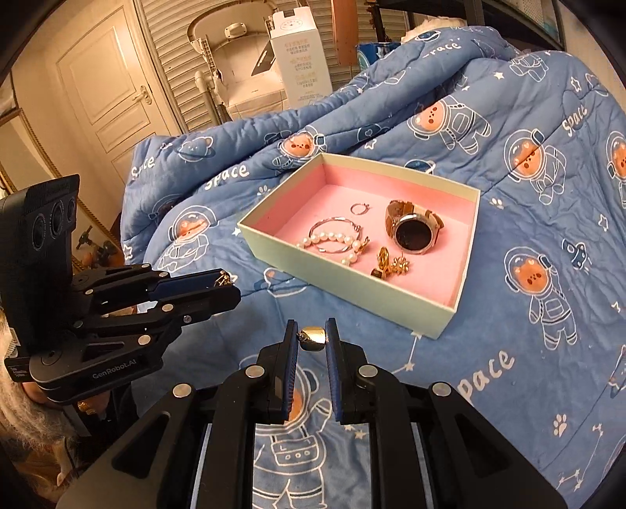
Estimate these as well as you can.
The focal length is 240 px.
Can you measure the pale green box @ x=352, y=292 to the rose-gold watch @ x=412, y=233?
82 mm

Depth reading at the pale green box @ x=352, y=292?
182 mm

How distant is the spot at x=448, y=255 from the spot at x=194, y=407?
233 mm

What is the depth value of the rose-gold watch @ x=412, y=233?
206 mm

